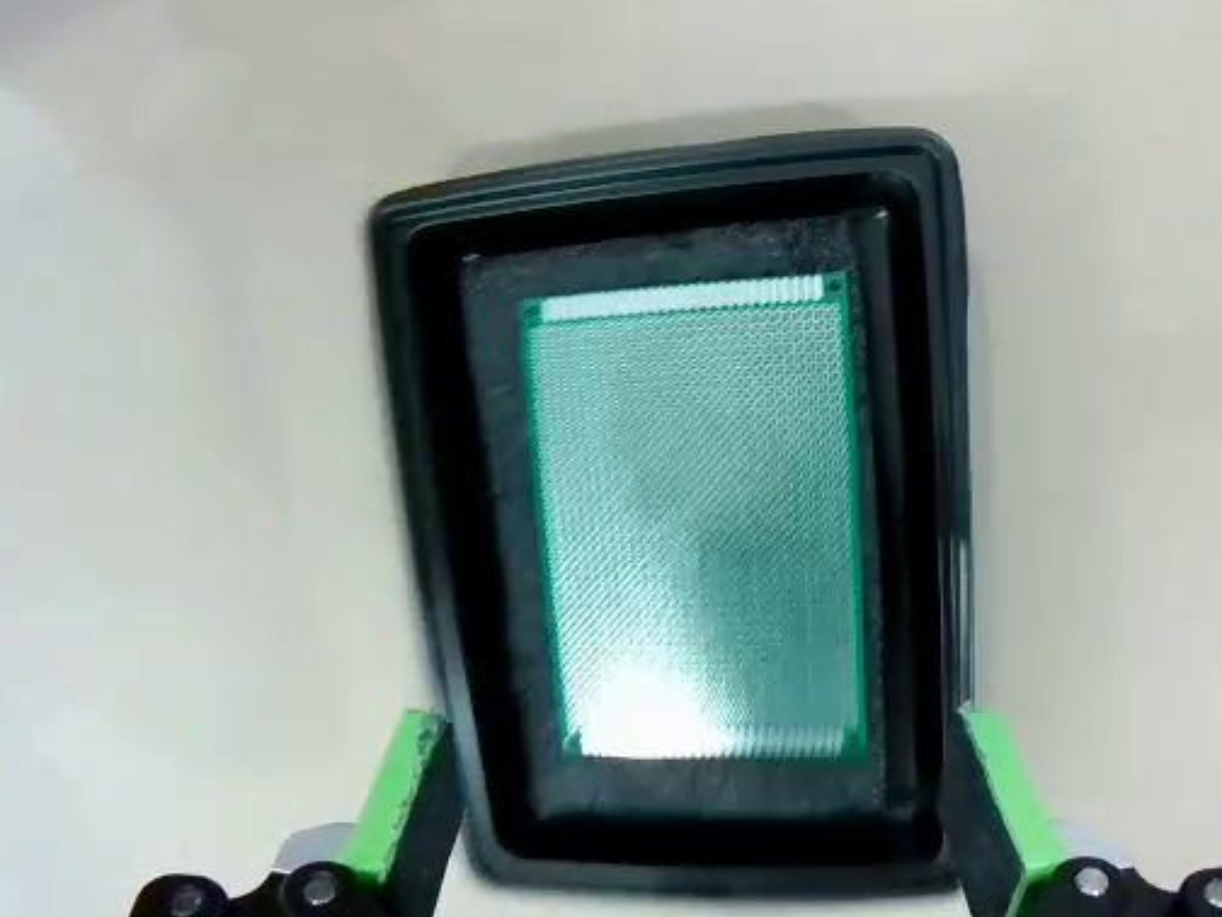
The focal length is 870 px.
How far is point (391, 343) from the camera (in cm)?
20.3
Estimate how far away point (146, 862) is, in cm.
29.1
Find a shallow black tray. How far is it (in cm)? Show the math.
Location: (471, 246)
Edge pixels: (412, 550), (968, 502)
Apparent size = √((968 − 412)² + (550 − 502)²) = 558 px
Actual size ≈ 13.4 cm
Distance from the camera = focal length × actual size / apparent size = 870 × 13.4 / 558 = 20.9 cm
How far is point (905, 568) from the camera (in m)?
0.20
